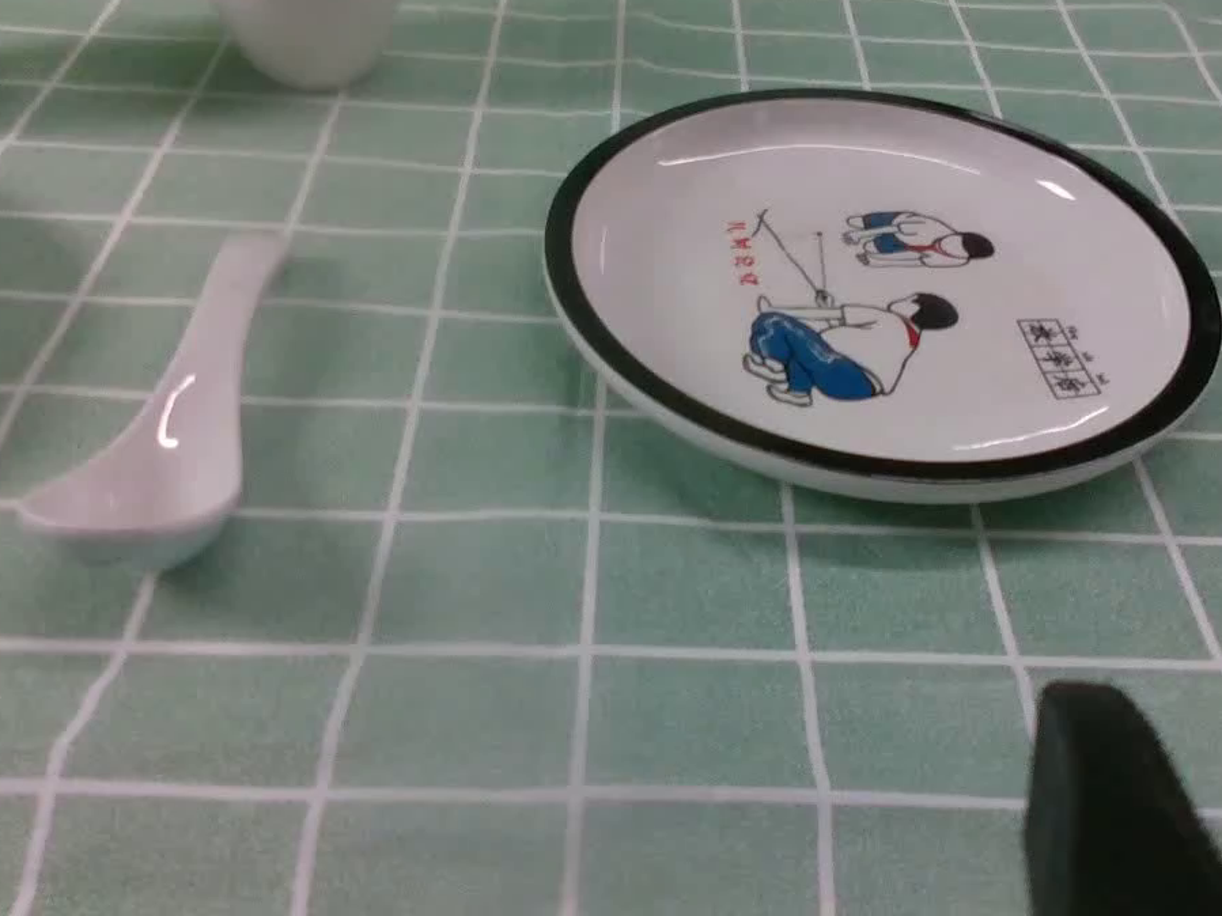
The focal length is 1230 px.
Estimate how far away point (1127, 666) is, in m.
0.285
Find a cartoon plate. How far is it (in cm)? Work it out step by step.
Position in the image: (884, 283)
Opposite edges: (543, 246), (1219, 348)
Apparent size = √((1219 - 543)² + (348 - 246)²) = 684 px
True size ≈ 19.0 cm
Depth = focal length × true size / apparent size = 1230 × 19.0 / 684 = 34.2 cm
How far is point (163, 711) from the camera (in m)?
0.250
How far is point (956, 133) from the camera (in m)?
0.422
